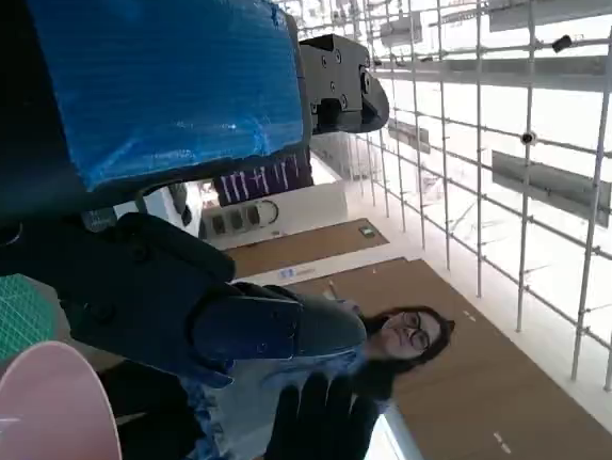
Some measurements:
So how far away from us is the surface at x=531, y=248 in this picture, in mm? Around 3244 millimetres.
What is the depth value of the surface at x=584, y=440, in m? Around 2.165 metres.
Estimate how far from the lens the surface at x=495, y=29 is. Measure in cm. Around 297.5 centimetres.
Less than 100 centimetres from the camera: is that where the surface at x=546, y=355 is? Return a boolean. False
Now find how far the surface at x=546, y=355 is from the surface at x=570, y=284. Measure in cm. Around 56.3 centimetres.
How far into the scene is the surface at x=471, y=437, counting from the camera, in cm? Around 226.2 centimetres.
